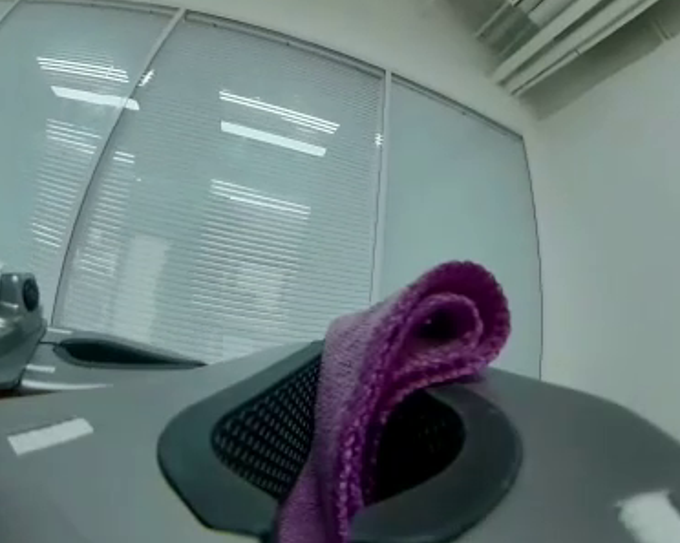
<question>Find the purple cloth. Give the pixel, then the depth in centimeters.</question>
<answer>(x=399, y=359), 7.8 cm</answer>
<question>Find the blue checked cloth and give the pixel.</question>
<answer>Not in the image</answer>
<question>What distance separates the point at (x=231, y=24) from the point at (x=487, y=212) in centimeters? Number only.</question>
<answer>150.9</answer>
